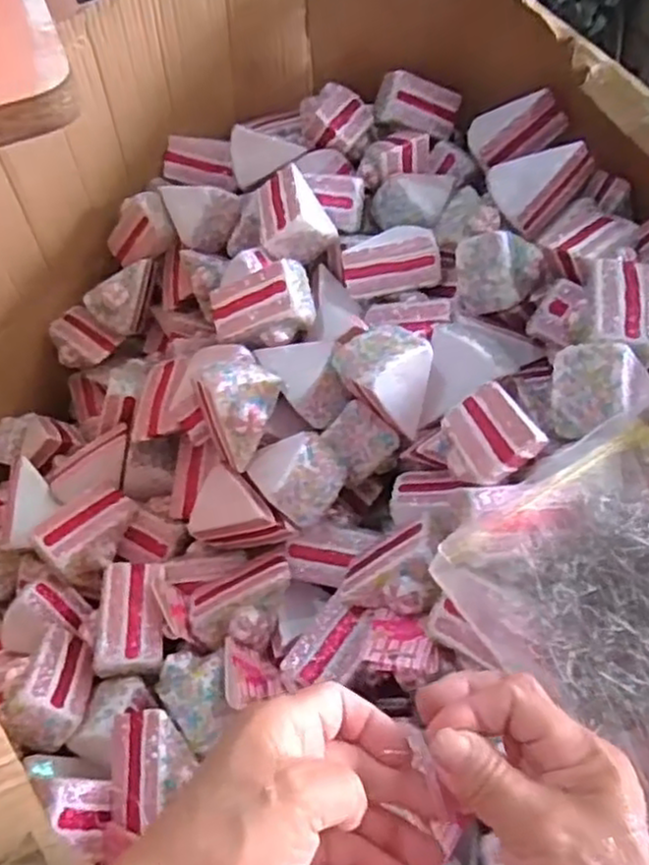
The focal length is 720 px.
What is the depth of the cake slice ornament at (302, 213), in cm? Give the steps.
Endpoints: (263, 183), (312, 260)
True span ≈ 8.9 cm
Span in the image = √((312 - 263)² + (260 - 183)²) = 91 px
Distance = focal length · true span / span in the image = 720 · 8.9 / 91 = 70.4 cm
